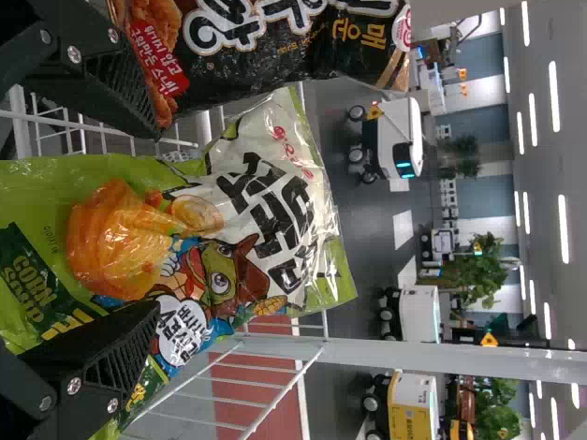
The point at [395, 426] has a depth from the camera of 12.1 feet.
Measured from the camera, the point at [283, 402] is 7.8 feet away.
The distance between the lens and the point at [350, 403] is 11.2 feet.
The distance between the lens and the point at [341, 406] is 10.6 feet.
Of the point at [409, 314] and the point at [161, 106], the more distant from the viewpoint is the point at [409, 314].
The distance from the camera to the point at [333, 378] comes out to 10.3 feet.
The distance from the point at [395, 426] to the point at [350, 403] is 2.2 feet.
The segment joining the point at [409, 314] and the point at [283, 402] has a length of 8.0 feet.
